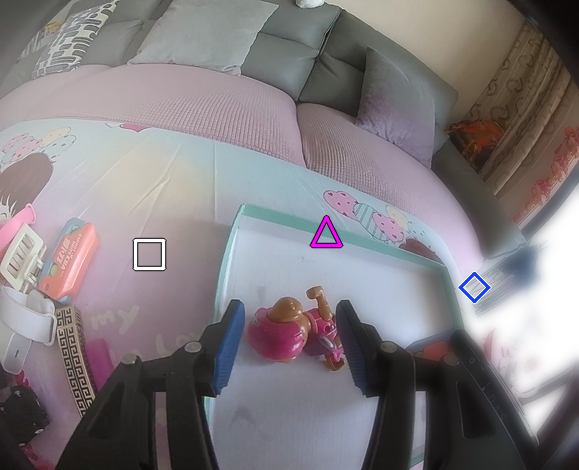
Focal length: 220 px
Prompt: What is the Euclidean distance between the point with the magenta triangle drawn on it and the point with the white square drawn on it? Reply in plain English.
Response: Roughly 15.8 centimetres.

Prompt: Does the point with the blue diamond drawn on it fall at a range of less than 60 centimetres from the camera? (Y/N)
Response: N

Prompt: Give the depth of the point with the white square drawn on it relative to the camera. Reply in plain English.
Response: Somewhere near 15.4 centimetres.

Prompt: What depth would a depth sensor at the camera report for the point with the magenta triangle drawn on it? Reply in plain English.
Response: I'd say 20.8 centimetres.

